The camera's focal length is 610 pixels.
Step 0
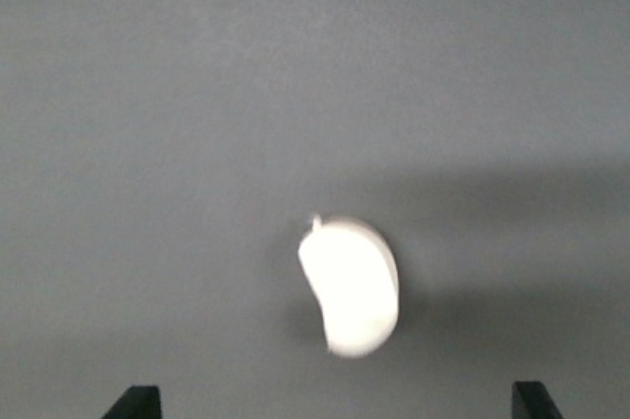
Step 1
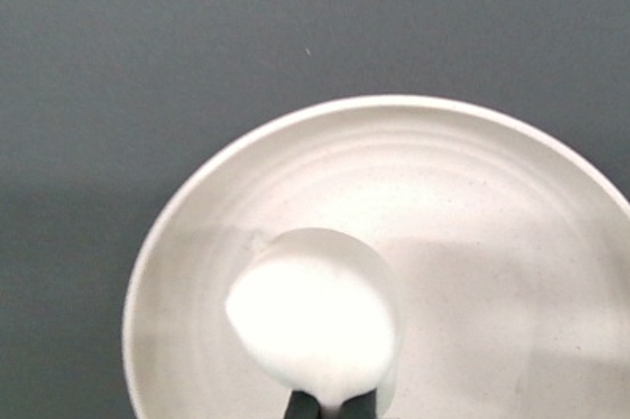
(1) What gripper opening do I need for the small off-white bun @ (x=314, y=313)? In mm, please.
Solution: 42
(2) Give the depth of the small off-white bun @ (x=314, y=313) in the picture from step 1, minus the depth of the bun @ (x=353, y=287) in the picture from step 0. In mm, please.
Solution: -152
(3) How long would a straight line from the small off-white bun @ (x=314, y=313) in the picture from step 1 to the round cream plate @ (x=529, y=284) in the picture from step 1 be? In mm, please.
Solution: 116
